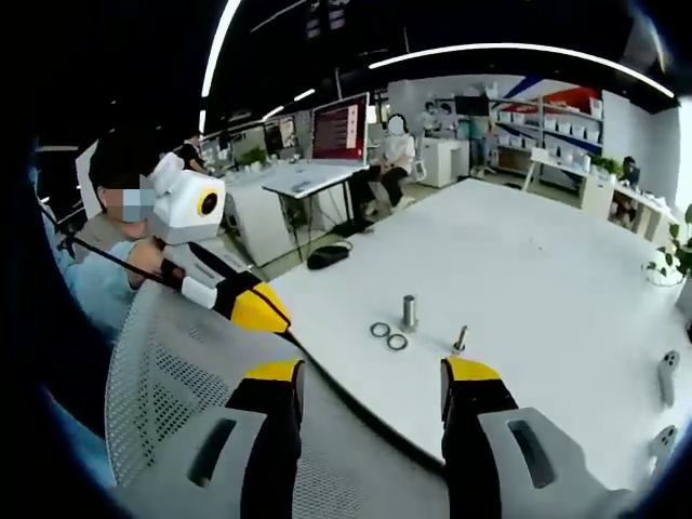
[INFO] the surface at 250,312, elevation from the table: 200 millimetres.
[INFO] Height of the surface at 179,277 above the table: 243 millimetres.
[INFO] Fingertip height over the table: 193 millimetres.
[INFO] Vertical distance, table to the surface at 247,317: 196 millimetres.
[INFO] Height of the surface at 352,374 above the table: 0 millimetres.
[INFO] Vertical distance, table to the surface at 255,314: 196 millimetres.
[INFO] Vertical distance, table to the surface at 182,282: 239 millimetres.
